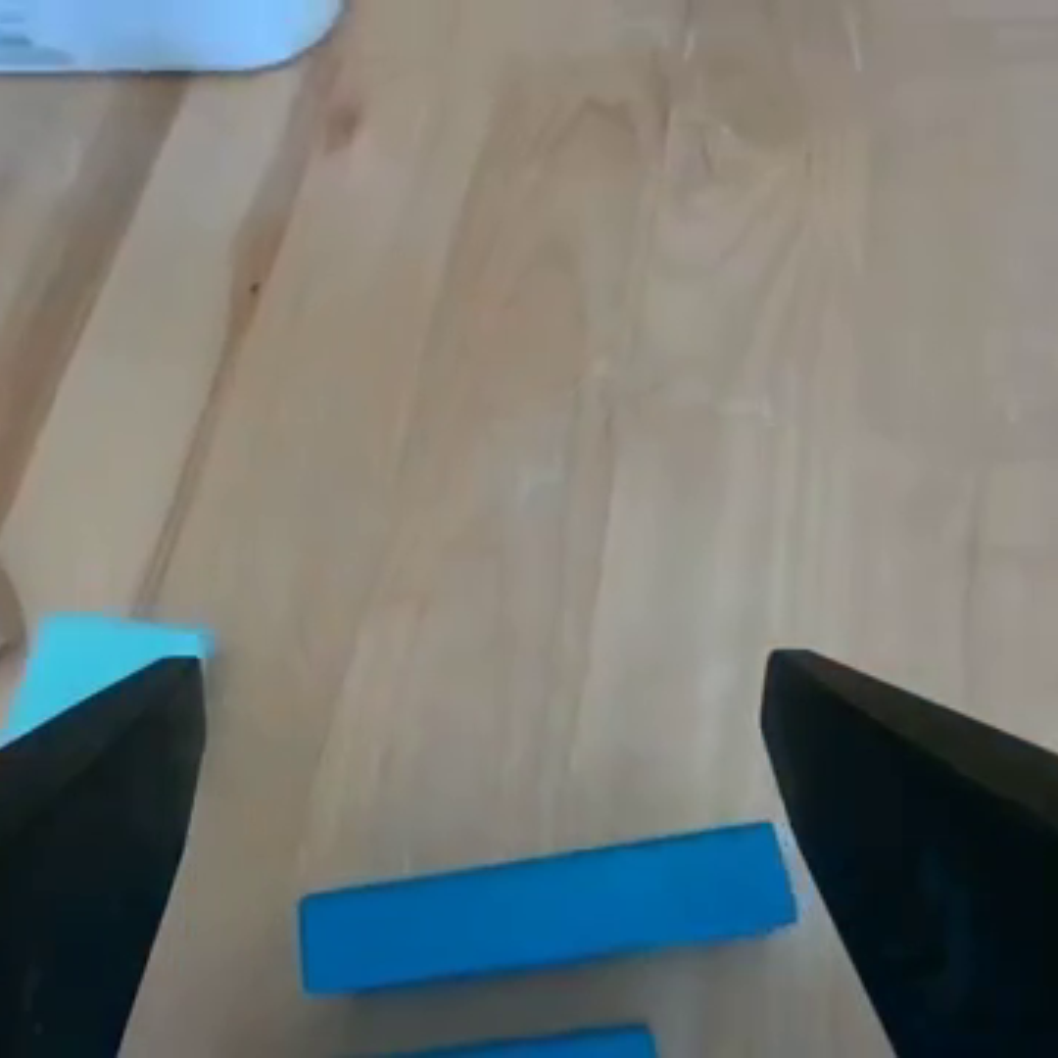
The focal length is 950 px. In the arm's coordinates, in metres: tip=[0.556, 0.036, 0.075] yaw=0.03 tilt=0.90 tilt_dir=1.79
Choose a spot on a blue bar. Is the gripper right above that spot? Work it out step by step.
Blue bar: pixel (548, 909)
Where the gripper would land: (545, 832)
Gap right in the picture ~ 0.001 m
Gap up in the picture ~ -0.015 m
Picture right, in the arm's axes = (cos(yaw), sin(yaw)) = (cos(0.03), sin(0.03)) = (1.000, 0.030)
Picture up, in the arm's axes = (-sin(yaw), cos(yaw)) = (-0.030, 1.000)
Move = gap right * picture right + gap up * picture up = 0.001 * (1.000, 0.030) + (-0.015) * (-0.030, 1.000) = (0.001, -0.015) m
New position = tip + move = (0.556, 0.036) + (0.001, -0.015) = (0.557, 0.021) m
Distance to move = sqrt(0.001**2 + (-0.015)**2) = 0.015 m
Lined up (within 0.02 m)? 0.015 < 0.02, so yes
